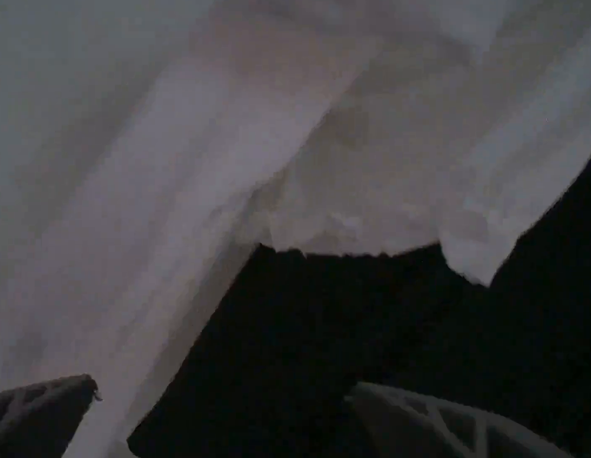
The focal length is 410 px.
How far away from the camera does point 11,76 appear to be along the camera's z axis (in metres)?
0.474

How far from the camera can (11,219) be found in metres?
0.509

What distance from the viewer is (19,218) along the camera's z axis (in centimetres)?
51.2

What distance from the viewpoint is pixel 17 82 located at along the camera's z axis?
1.570 ft

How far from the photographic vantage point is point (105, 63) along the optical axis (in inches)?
20.07

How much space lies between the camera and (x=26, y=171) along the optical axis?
503mm

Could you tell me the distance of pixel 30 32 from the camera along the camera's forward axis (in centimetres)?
47.1

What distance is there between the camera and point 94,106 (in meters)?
0.516

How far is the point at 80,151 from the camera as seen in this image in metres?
0.521
